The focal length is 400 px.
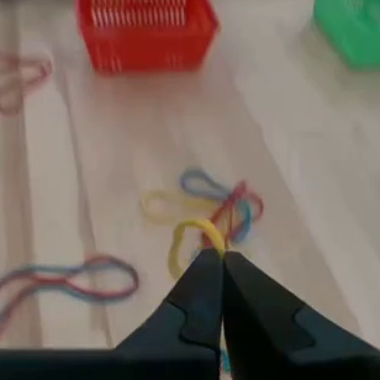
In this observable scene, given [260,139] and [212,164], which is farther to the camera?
[260,139]

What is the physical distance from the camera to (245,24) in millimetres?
549

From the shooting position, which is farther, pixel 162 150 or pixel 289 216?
pixel 162 150

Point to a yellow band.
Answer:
[195,237]

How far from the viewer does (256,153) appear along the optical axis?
16.04 inches

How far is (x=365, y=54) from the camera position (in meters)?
0.498

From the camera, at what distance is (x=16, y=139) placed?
1.255 ft

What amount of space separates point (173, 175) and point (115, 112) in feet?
0.330

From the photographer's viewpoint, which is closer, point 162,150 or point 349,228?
point 349,228

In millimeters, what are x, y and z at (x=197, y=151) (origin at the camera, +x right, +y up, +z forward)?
(7, 39, 400)

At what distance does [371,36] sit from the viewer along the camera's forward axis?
470 millimetres

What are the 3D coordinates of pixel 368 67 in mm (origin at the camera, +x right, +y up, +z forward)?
(232, 159, 520)

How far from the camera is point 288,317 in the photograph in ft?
0.224

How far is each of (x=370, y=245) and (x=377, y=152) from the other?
122 mm

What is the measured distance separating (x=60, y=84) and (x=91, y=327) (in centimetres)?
27.0

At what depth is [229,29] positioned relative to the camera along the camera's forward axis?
1.766 ft

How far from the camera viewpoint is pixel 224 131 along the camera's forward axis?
421 mm

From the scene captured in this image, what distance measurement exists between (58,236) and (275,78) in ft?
1.035
